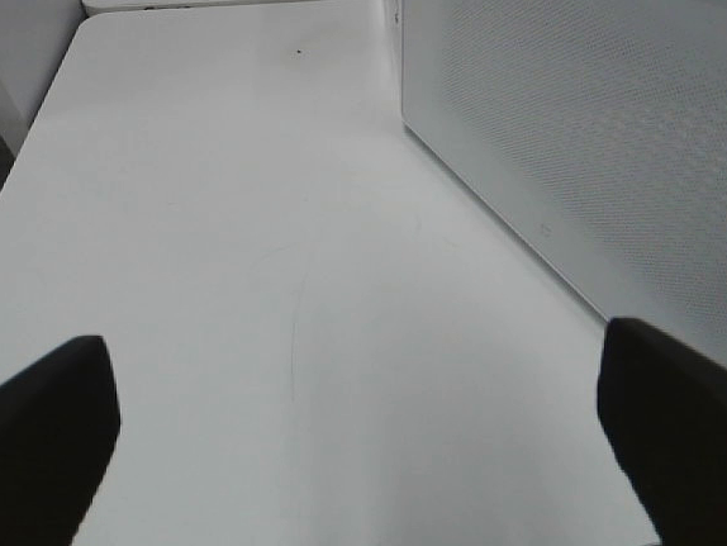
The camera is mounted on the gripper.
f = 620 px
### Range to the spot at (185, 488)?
I'd estimate 36.4 cm.

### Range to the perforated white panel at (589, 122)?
I'd estimate 34.1 cm.

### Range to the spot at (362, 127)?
I'd estimate 55.1 cm.

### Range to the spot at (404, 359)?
I'd estimate 40.6 cm.

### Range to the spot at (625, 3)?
I'd estimate 28.6 cm.

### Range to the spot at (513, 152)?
I'd estimate 41.6 cm.

